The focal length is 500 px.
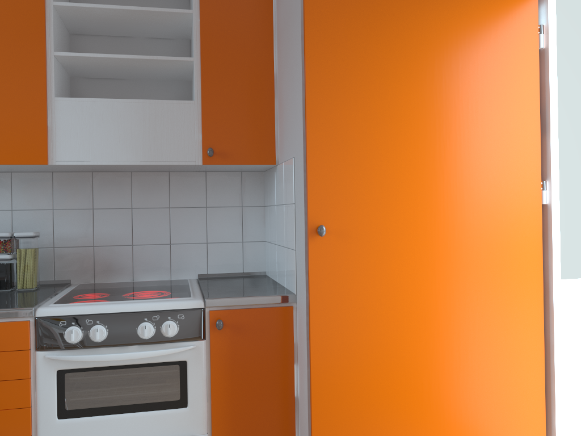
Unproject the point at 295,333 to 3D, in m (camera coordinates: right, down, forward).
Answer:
(0.08, 0.49, 2.03)

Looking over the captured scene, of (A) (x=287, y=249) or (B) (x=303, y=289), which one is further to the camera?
(A) (x=287, y=249)

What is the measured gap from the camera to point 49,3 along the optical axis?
214 cm

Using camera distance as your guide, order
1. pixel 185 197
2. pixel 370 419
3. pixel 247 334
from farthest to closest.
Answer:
pixel 185 197 → pixel 247 334 → pixel 370 419

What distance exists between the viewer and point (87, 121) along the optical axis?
7.12 feet

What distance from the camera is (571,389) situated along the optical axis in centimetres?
629

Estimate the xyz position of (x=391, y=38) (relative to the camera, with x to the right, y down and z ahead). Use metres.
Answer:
(0.42, -0.62, 1.80)

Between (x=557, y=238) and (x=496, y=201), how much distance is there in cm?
27

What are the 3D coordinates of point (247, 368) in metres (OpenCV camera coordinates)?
(-0.11, 0.61, 1.98)

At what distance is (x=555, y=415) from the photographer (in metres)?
1.85

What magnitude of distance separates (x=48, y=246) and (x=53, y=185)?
0.30 metres

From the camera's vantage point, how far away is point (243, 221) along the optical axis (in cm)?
265

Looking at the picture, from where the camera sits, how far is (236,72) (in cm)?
229

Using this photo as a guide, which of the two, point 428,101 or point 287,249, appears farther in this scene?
point 287,249

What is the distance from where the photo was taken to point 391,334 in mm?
1798

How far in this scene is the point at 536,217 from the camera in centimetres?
186

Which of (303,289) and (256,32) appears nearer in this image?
(303,289)

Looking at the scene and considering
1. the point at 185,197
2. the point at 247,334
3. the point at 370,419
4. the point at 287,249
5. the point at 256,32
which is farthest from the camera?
the point at 185,197

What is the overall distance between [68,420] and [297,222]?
1.12 m

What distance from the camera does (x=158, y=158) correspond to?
2.23 metres

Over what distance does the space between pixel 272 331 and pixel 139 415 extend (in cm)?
59

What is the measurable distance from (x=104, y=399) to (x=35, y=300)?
0.48 meters

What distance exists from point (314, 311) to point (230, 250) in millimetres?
960
